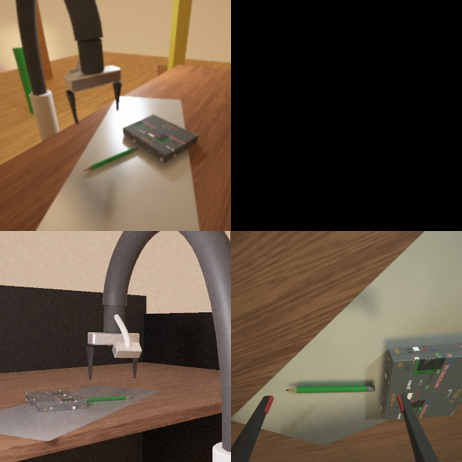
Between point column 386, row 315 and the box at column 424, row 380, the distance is 108 mm.
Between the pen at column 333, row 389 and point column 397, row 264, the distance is 186 mm.
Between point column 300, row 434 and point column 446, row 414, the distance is 329 mm.
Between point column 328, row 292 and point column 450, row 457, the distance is 728 mm.
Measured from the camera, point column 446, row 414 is 262 mm away.
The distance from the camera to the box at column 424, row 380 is 198 mm.
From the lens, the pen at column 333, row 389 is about 231 mm away.
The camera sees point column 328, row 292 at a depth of 143 mm.
